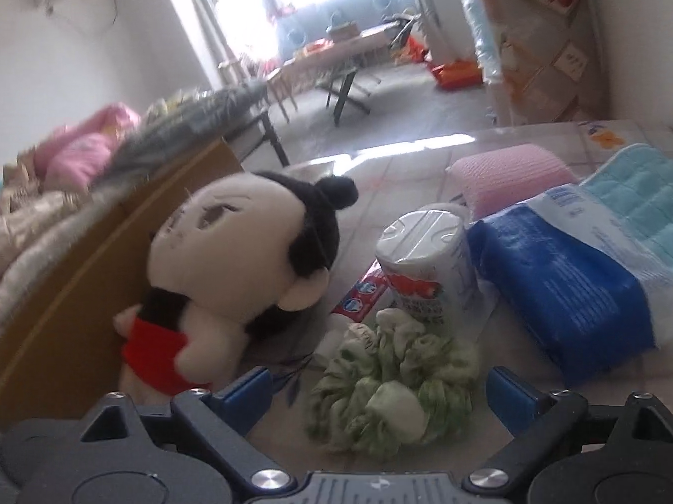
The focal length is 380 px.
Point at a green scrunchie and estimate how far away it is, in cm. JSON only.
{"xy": [396, 389], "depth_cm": 15.6}
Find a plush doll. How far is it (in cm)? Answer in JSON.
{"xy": [243, 282], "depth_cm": 20.4}
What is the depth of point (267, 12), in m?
2.790
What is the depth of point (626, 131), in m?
0.298
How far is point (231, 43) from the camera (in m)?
2.675
